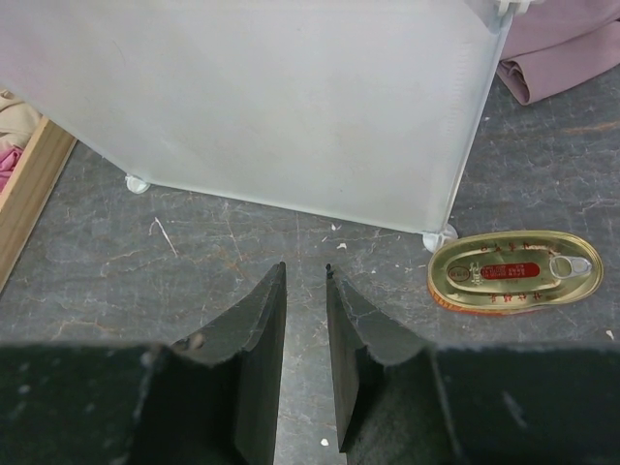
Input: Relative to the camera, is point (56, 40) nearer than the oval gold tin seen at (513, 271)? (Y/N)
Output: Y
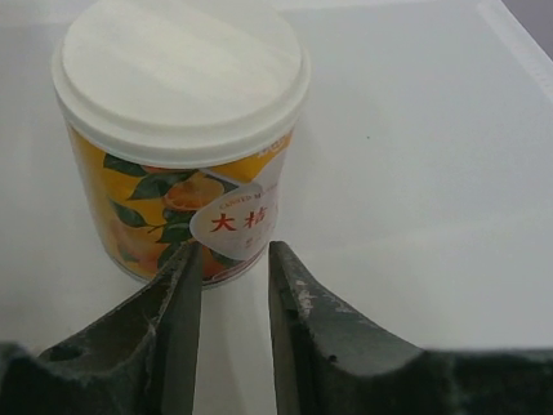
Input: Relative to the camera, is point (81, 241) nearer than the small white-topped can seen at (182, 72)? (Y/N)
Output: N
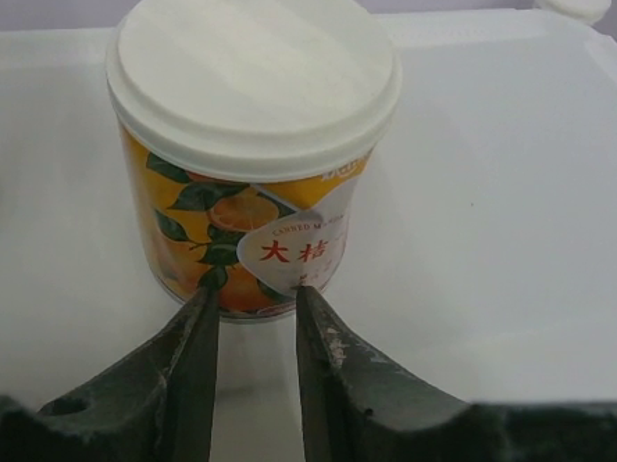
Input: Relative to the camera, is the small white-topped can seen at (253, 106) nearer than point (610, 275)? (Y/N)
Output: Y
